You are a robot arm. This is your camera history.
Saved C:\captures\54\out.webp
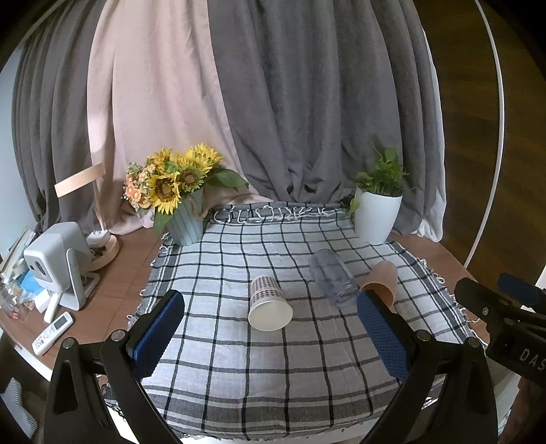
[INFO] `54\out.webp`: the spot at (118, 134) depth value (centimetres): 48.5
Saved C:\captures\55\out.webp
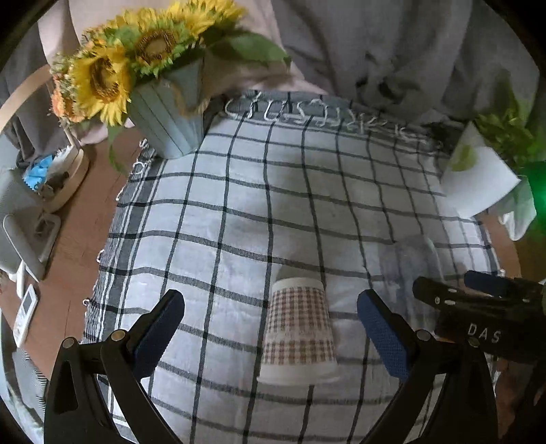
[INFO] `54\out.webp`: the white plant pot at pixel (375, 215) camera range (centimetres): 51.8
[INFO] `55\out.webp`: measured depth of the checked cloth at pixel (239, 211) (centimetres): 27.2
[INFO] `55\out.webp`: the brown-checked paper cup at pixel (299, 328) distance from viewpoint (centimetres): 15.5
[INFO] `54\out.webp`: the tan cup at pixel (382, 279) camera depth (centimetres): 34.3
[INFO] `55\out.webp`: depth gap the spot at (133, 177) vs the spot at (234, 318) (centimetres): 9.7
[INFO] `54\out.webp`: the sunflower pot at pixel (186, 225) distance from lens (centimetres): 54.3
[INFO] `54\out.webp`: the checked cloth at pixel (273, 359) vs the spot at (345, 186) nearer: checked cloth at pixel (273, 359)
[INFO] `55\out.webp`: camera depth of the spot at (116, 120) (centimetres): 15.3
